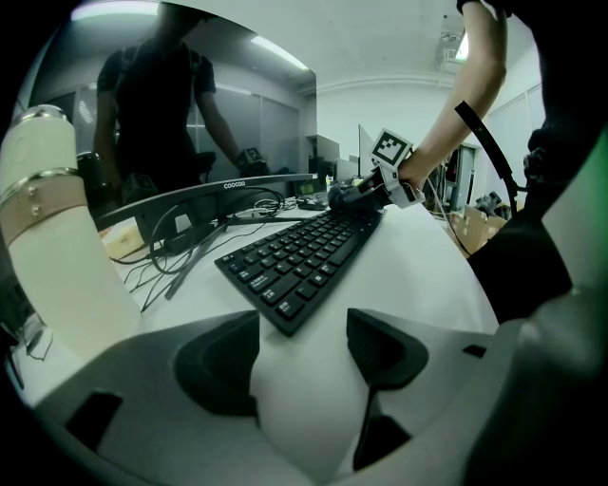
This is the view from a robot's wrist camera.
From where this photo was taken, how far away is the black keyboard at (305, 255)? Approx. 0.169 metres.
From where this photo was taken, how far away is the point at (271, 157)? Approx. 0.294 metres.
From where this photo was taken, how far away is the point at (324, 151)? Approx. 1.034 metres.
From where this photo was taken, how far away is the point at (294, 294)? Approx. 0.120 metres.
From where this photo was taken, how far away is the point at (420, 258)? Approx. 0.191 metres.
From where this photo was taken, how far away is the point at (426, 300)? Approx. 0.120 metres.
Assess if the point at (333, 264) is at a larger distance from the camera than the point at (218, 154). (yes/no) No.
